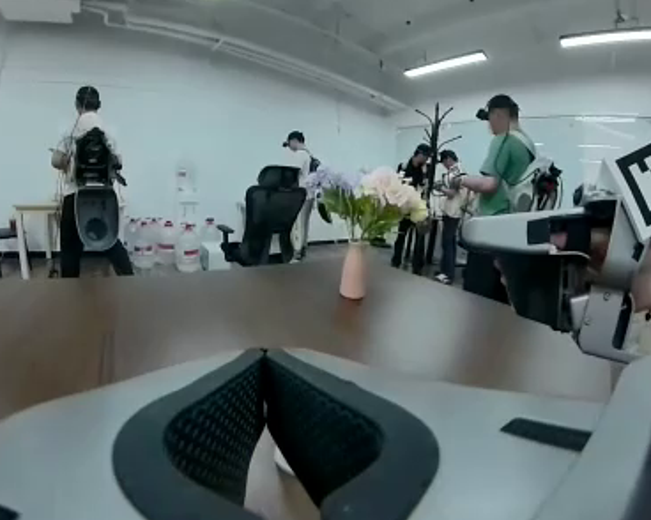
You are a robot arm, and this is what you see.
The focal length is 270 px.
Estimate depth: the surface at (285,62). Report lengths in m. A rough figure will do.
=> 2.9 m
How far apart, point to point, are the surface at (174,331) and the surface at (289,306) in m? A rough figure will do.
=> 0.2 m
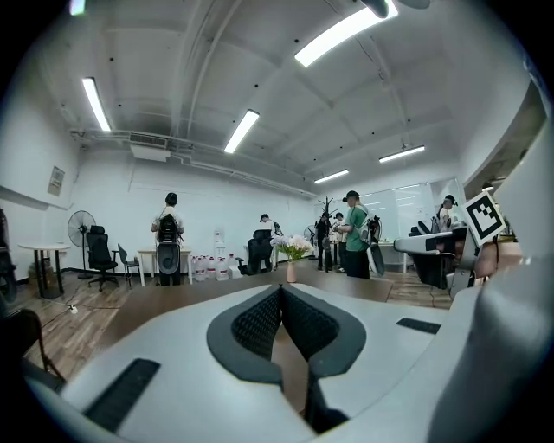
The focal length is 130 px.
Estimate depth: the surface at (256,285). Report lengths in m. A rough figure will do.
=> 0.7 m
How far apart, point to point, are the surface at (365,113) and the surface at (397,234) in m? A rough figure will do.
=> 3.5 m
